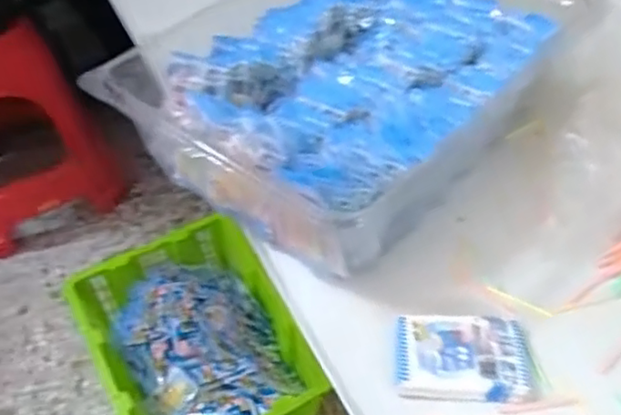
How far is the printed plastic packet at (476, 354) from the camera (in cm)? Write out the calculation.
Edges: (395, 359), (533, 359)
Real span ≈ 11.7 cm
Span in the image = 533 - 395 = 138 px
Focal length ≈ 640 px
Distance from the camera = focal length * real span / span in the image = 640 * 11.7 / 138 = 54.3 cm
